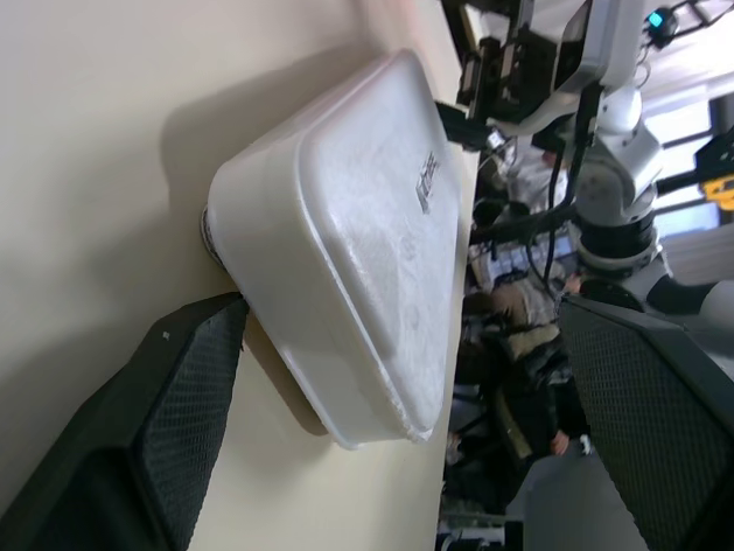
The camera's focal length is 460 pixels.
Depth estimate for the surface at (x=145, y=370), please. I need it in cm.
roughly 6.5 cm

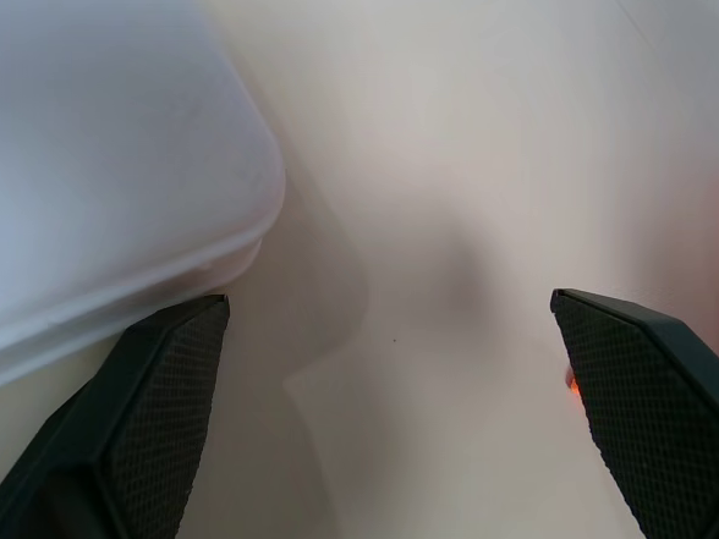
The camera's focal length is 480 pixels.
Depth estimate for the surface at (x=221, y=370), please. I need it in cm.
roughly 9.2 cm

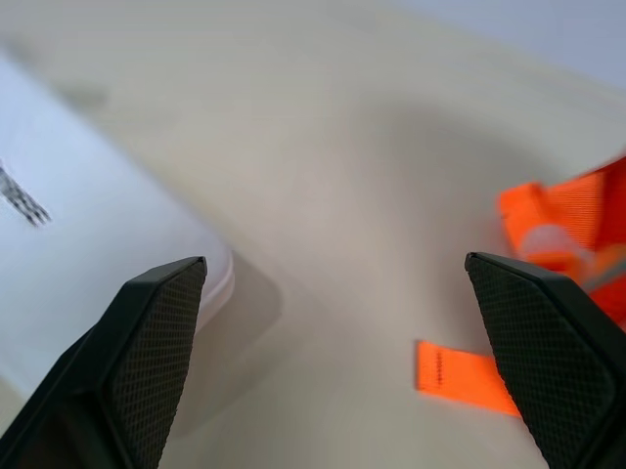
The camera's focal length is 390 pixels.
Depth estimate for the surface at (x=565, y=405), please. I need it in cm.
roughly 6.4 cm

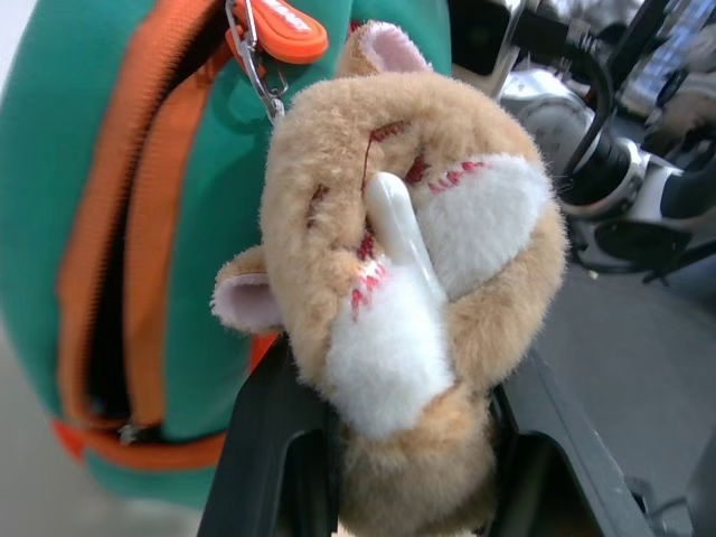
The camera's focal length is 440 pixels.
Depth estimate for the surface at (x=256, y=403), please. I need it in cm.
roughly 6.2 cm

